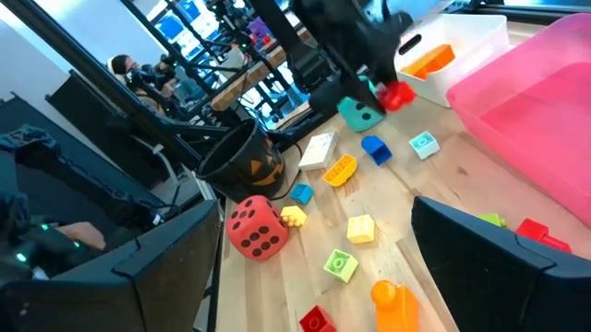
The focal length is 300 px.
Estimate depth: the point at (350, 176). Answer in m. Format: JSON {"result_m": 0.543}
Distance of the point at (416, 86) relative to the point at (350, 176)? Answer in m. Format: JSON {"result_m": 0.200}
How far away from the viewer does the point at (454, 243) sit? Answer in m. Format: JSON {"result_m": 0.083}
